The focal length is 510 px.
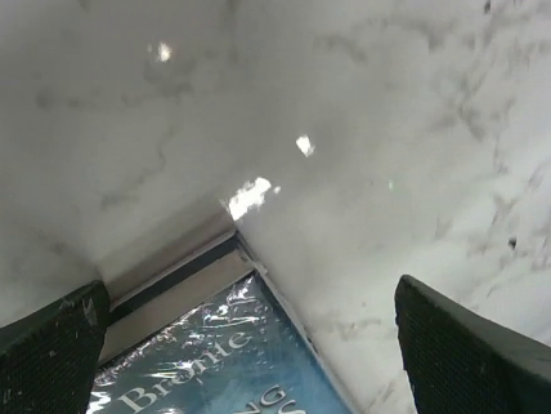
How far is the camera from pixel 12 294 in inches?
5.35

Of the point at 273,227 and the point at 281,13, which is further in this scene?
the point at 273,227

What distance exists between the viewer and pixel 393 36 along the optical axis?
13.9 centimetres

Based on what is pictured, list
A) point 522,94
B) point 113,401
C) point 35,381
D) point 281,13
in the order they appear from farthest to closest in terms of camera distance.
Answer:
point 522,94 > point 113,401 > point 281,13 > point 35,381

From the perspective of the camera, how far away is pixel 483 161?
0.595 feet

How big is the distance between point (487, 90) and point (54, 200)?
134mm

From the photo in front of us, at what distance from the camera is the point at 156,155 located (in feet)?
0.428

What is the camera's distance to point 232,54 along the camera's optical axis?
0.406 feet

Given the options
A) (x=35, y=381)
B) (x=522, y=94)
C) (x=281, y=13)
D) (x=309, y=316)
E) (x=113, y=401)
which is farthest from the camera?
(x=309, y=316)

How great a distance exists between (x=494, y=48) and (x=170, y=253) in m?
0.115

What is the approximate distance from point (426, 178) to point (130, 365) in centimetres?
11.3

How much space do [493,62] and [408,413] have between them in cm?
19.2

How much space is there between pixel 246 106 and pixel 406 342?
7.6cm

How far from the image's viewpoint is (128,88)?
0.118 meters

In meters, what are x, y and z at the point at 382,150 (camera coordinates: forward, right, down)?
(0.160, 0.033, -0.018)

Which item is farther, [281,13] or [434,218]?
[434,218]

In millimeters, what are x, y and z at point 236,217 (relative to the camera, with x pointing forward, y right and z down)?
(152, -12, 3)

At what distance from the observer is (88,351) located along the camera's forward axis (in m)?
0.130

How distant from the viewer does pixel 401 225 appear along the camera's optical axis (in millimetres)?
183

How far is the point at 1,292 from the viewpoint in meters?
0.134

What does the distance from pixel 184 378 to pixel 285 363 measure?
34mm

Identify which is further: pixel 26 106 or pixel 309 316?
pixel 309 316

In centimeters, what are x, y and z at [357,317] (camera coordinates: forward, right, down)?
(20.4, 3.3, 4.5)
